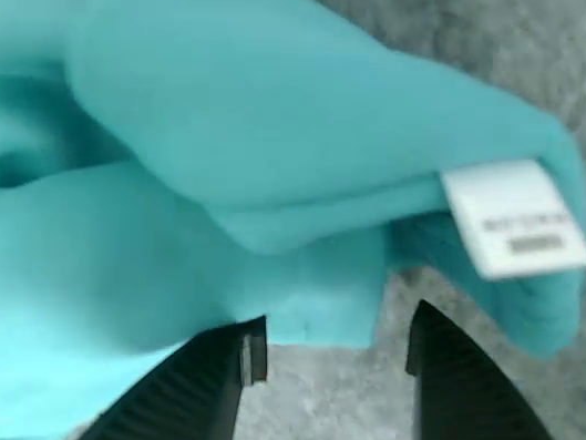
Along the viewing direction, how far away is the point at (402, 237), in cm?
11.9

What is the depth value of the point at (335, 371), in cm?
14.3

Tell me how far it is between the point at (335, 371) and the point at (319, 355). I need it in cm.
0.8

the camera and the point at (319, 355) less than 7 cm apart? Yes or no?
No.

Is the point at (583, 382) more in the foreground than the point at (510, 63)? Yes or no?
No.

quick q: the point at (369, 398) farther from cam than the point at (422, 258)? Yes or no?
Yes.

